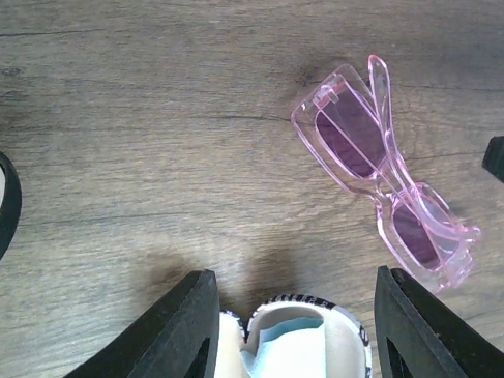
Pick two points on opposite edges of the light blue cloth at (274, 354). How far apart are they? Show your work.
Physical size ~ 4.0 cm
Endpoints: (241, 355), (325, 353)
Size in the image = sqrt((325 - 241)**2 + (355 - 353)**2) = 84 px
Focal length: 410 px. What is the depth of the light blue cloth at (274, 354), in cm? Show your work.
Distance = focal length * physical size / size in the image = 410 * 4.0 / 84 = 19.5 cm
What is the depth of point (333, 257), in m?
0.223
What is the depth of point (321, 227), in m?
0.218
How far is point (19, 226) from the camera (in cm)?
16.3
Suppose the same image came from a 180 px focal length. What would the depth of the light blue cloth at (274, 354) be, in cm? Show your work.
Distance = focal length * physical size / size in the image = 180 * 4.0 / 84 = 8.6 cm
